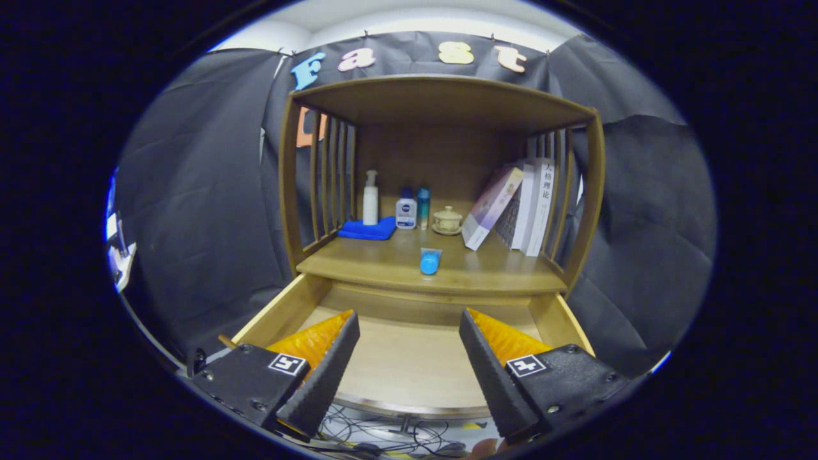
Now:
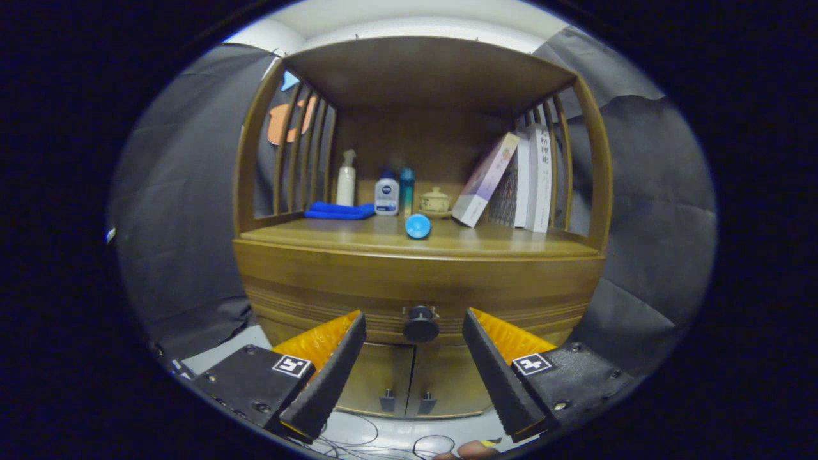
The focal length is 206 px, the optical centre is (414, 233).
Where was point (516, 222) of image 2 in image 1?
[513, 245]
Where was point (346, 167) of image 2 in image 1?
[370, 187]
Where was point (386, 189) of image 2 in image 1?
[405, 207]
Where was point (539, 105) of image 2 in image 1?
[551, 132]
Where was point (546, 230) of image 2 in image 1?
[537, 256]
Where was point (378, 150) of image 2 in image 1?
[397, 165]
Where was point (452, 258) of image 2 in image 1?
[448, 292]
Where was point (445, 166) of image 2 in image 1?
[458, 183]
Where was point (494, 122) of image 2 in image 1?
[507, 141]
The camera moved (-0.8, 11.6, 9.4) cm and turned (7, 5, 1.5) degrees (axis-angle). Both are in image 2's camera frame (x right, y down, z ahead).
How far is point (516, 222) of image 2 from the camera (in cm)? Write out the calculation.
Match in image 1: (513, 245)
Lens distortion: too large to triangulate
Depth ≈ 39.8 cm
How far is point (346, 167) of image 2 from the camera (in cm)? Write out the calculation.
Match in image 1: (370, 187)
Lens distortion: too large to triangulate
Depth ≈ 49.8 cm
